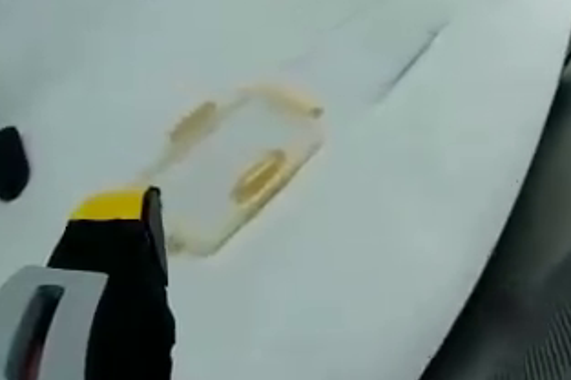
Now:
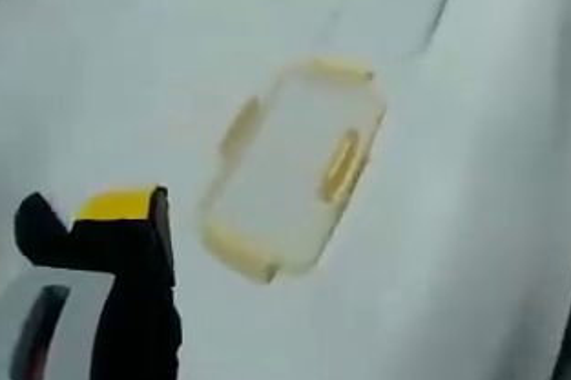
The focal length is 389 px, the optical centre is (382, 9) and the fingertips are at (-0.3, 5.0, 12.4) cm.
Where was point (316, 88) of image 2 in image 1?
[272, 112]
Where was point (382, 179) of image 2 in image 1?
[298, 201]
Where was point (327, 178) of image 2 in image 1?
[243, 182]
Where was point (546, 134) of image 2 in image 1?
[465, 204]
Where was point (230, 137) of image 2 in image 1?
[180, 129]
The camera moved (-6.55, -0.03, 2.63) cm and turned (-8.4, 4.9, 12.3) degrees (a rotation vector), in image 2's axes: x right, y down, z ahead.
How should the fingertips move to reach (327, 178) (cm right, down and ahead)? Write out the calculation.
Same point in image 1: (243, 182)
Lens distortion: too large to triangulate
Depth: about 25.6 cm
Right of the camera: about -3.9 cm
Down from the camera: about 12.0 cm
From the fingertips = (right, down, depth) - fingertips = (-3.9, 12.0, 25.6) - (-0.3, 5.0, 12.4) = (-3.6, 7.0, 13.2) cm
Between the fingers? no
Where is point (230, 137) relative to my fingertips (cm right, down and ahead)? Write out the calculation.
Same point in image 1: (180, 129)
Lens distortion: too large to triangulate
Depth: about 30.7 cm
Right of the camera: about -13.2 cm
Down from the camera: about 11.2 cm
From the fingertips = (right, down, depth) - fingertips = (-13.2, 11.2, 30.7) - (-0.3, 5.0, 12.4) = (-12.9, 6.2, 18.3) cm
Between the fingers? no
